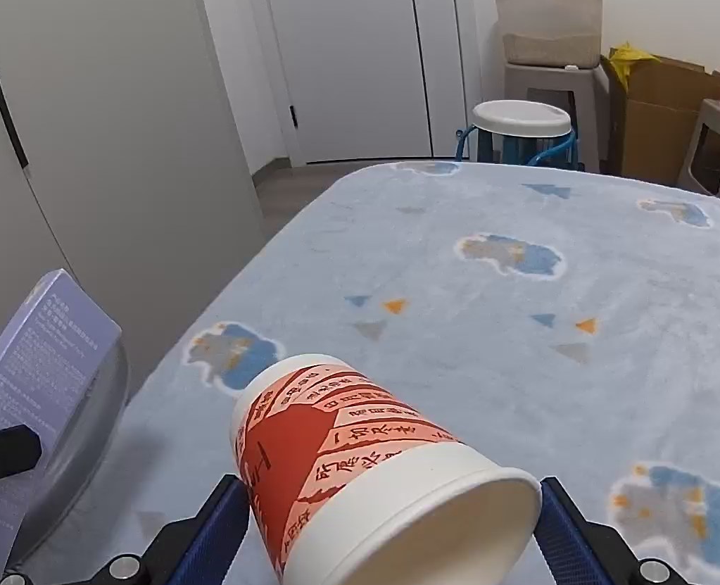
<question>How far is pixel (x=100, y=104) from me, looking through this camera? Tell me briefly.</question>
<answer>The depth of pixel (x=100, y=104) is 23.7 in.</answer>
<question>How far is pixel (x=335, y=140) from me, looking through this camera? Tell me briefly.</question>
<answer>The depth of pixel (x=335, y=140) is 75.6 in.</answer>
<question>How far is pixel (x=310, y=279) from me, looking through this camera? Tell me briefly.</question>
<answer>The depth of pixel (x=310, y=279) is 13.8 in.</answer>
